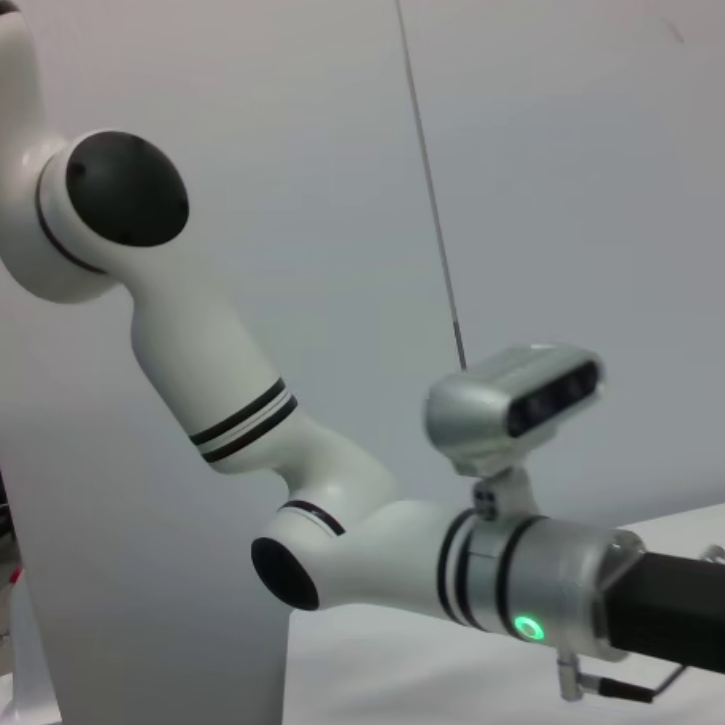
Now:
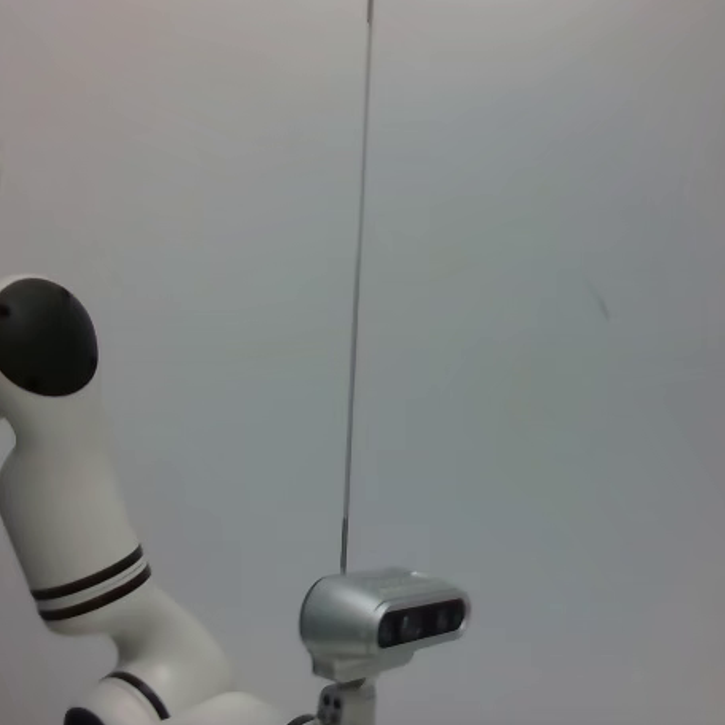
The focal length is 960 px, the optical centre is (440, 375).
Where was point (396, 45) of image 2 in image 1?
out of view
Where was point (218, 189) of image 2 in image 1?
[250, 15]
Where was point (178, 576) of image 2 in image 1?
[313, 406]
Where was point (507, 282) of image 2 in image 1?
[569, 38]
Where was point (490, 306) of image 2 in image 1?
[556, 69]
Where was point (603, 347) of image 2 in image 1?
[686, 84]
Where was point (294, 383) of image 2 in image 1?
[375, 199]
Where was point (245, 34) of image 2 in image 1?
out of view
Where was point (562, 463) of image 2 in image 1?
[663, 218]
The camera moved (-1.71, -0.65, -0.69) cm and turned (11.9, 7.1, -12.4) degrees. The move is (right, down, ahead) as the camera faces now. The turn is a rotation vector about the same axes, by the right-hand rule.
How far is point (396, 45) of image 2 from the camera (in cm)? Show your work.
In image 1: out of view, so can't triangulate
Estimated depth ≈ 93.4 cm
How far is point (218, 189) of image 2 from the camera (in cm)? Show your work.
In image 1: (250, 15)
Lens distortion: small
With the camera's turn undone = (250, 15) rotated by (-11.9, -7.1, 12.4) degrees = (198, 178)
Shift in x = 198 - 218 = -20 px
Pixels from centre = 198 - 440 = -242 px
Depth = (focal length · move right - pixels from centre · move ahead) / shift = (960 · (-1.71) - (-242) · (-0.69)) / (-20) = (-1641.6 - 166.98) / (-20) = -1808.58 / (-20) = 90.4 cm
